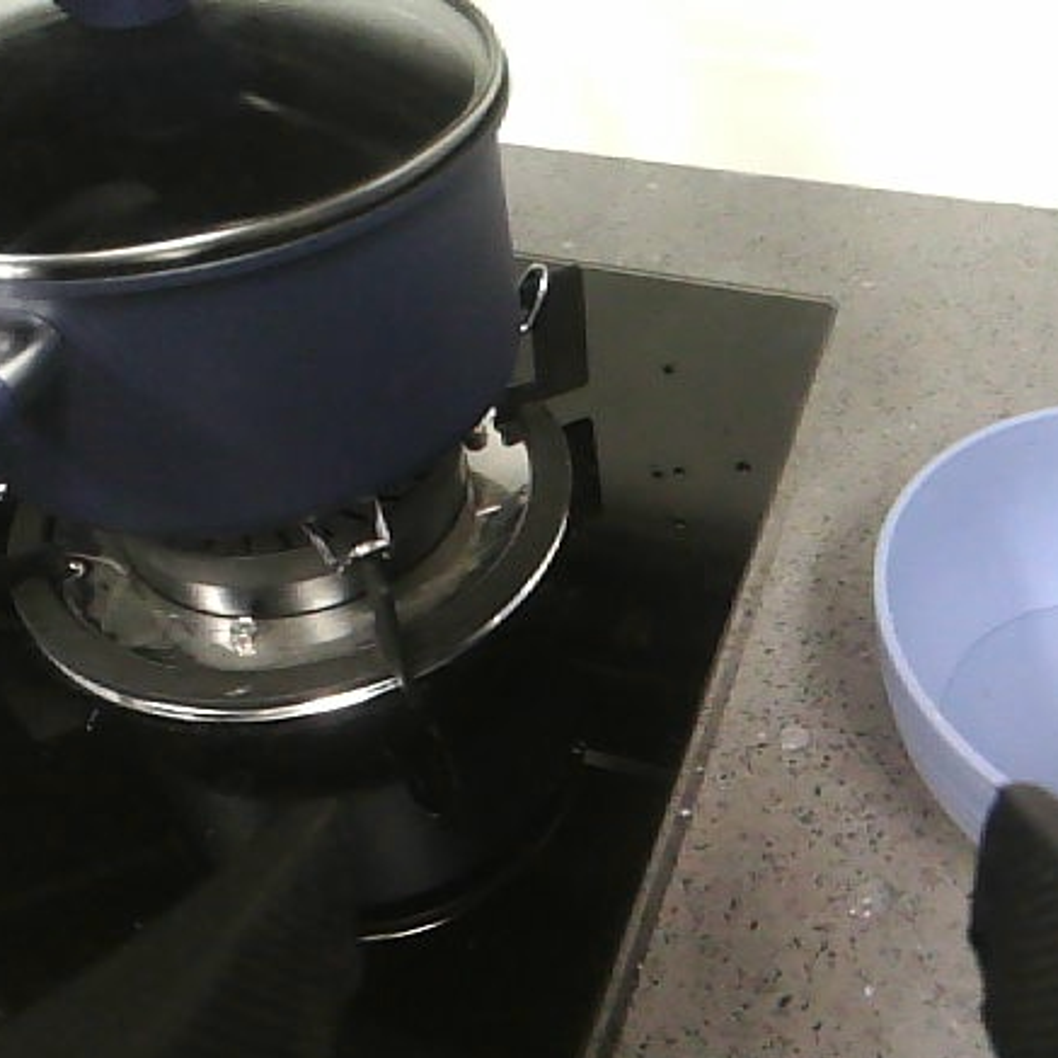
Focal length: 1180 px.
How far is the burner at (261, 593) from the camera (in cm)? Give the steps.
Physical span ≈ 15.9 cm
Edges: (37, 640), (564, 531)
Apparent span = √((564 - 37)² + (640 - 531)²) = 538 px
Distance from the camera = focal length × physical span / apparent span = 1180 × 15.9 / 538 = 34.9 cm
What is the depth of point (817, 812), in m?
0.322
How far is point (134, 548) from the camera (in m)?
0.352
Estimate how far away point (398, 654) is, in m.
0.341
